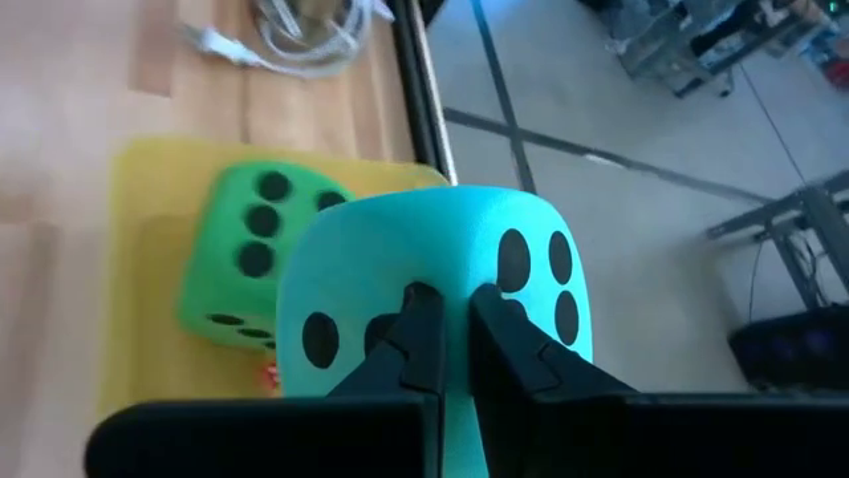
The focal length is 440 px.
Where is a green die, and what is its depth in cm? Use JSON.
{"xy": [269, 197], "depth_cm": 20.0}
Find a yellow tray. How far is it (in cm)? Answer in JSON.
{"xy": [163, 364], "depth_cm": 22.3}
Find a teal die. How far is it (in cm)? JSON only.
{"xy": [458, 238], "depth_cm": 10.1}
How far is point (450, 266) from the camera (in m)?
0.099
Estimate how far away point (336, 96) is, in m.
0.356
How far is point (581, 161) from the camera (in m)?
2.198
